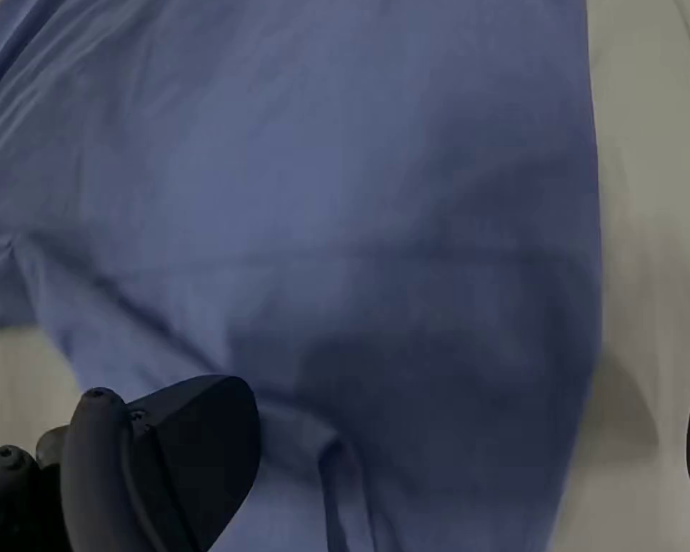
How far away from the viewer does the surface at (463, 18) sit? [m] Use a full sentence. The distance between the lens and the surface at (463, 18) is 0.128 m.
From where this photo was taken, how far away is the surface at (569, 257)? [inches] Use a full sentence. Looking through the camera, the surface at (569, 257) is about 4.1 in away.
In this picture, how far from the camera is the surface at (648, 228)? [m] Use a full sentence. The surface at (648, 228) has a depth from the camera of 0.096 m.
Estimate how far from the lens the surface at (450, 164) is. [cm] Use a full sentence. The surface at (450, 164) lies at roughly 12.2 cm from the camera.
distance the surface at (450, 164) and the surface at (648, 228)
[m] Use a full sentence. As the crow flies, the surface at (450, 164) to the surface at (648, 228) is 0.067 m.
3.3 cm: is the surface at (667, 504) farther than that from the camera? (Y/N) Y
